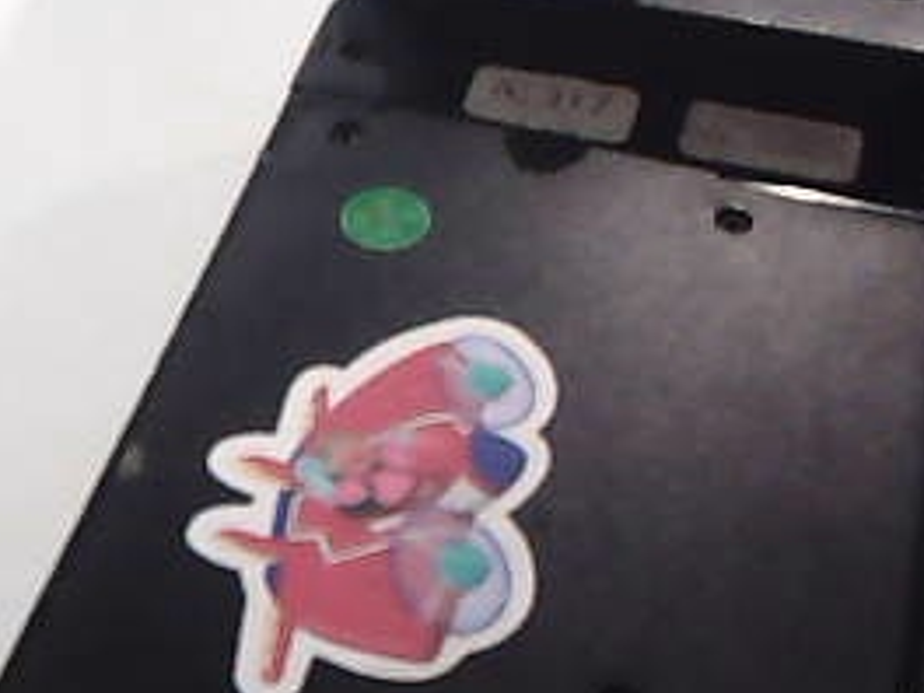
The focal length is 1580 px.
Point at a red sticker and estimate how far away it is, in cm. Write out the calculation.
Pixel: (379, 554)
Edges: (231, 569), (549, 460)
Span in the image = √((549 - 231)² + (569 - 460)²) = 336 px
Physical span ≈ 3.4 cm
Depth = focal length × physical span / span in the image = 1580 × 3.4 / 336 = 16.0 cm
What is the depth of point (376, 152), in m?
0.189
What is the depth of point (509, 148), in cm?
18.8
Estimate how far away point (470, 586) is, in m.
0.149
